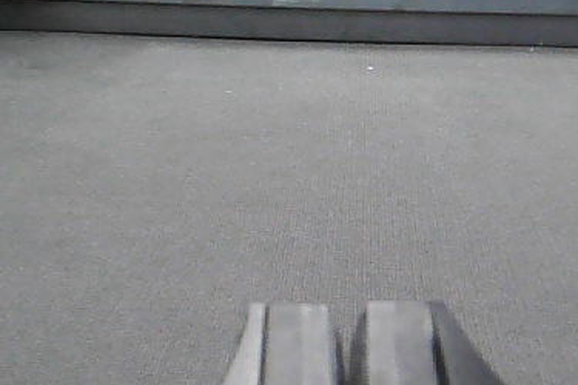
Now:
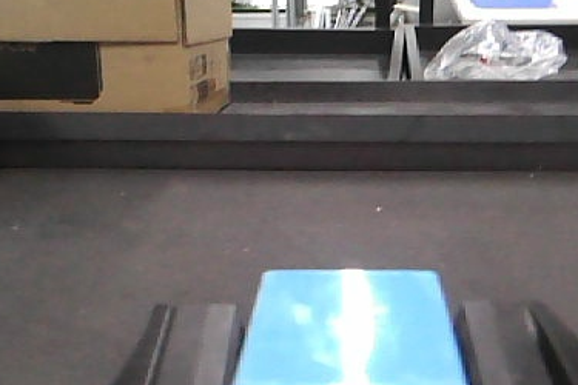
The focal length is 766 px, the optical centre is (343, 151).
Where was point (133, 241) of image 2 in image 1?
[107, 83]
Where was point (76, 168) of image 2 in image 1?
[50, 33]
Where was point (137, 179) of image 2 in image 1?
[115, 42]
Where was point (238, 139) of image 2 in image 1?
[223, 3]
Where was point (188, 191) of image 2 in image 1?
[169, 52]
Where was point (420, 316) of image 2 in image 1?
out of view
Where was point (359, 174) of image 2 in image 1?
[351, 44]
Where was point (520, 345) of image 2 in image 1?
on the gripper
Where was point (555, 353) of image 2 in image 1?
on the gripper
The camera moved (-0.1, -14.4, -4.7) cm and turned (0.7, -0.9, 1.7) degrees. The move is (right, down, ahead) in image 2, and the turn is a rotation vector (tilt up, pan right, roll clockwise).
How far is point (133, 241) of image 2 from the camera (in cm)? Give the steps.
Same point in image 1: (107, 83)
Lens distortion: small
Without the rotation = (107, 83) rotated by (-0.7, 0.9, -1.7) degrees = (119, 100)
Disparity in y = 100 - 241 = -141 px
Pixels from centre = 100 - 151 = -51 px
Depth = (focal length × move down - pixels from centre × move ahead) / disparity = (766 × (-14.4) - (-51) × (-4.7)) / (-141) = (-11030.4 - 239.7) / (-141) = -11270.1 / (-141) = 79.9 cm
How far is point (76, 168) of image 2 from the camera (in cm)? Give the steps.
Same point in image 1: (50, 33)
Lens distortion: small
Without the rotation = (50, 33) rotated by (-0.7, 0.9, -1.7) degrees = (61, 52)
Disparity in y = 52 - 168 = -116 px
Pixels from centre = 52 - 151 = -99 px
Depth = (focal length × move down - pixels from centre × move ahead) / disparity = (766 × (-14.4) - (-99) × (-4.7)) / (-116) = (-11030.4 - 465.3) / (-116) = -11495.7 / (-116) = 99.1 cm
